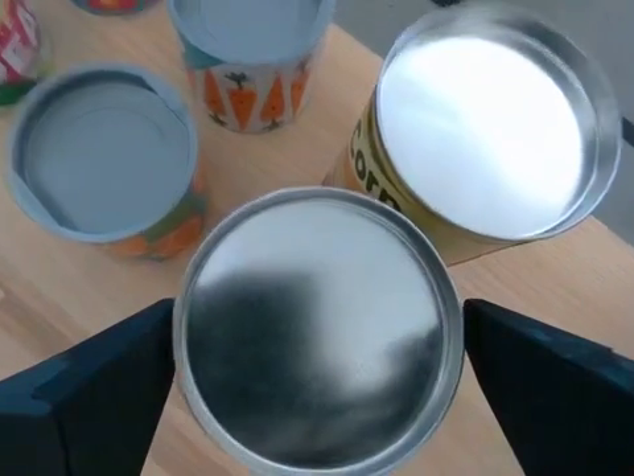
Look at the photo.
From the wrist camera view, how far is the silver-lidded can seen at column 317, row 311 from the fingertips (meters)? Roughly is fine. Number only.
0.01
